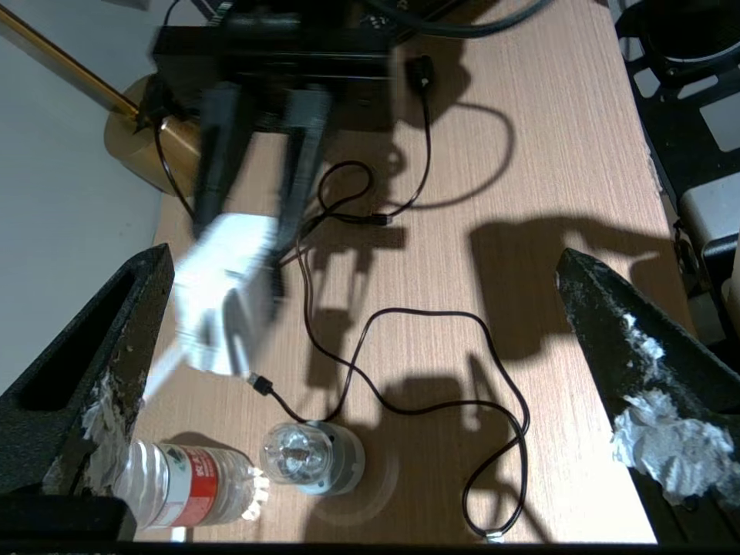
the spot at [225, 182] or the spot at [22, 186] farther away: The spot at [22, 186].
viewer distance to the spot at [90, 183]: 23.6 inches.
depth reading for the spot at [122, 86]: 26.4 inches.
Euclidean the spot at [660, 102]–the spot at [90, 183]: 25.2 inches.
closer: the spot at [161, 269] or the spot at [660, 102]: The spot at [161, 269].
the spot at [128, 85] range from camera: 26.8 inches.
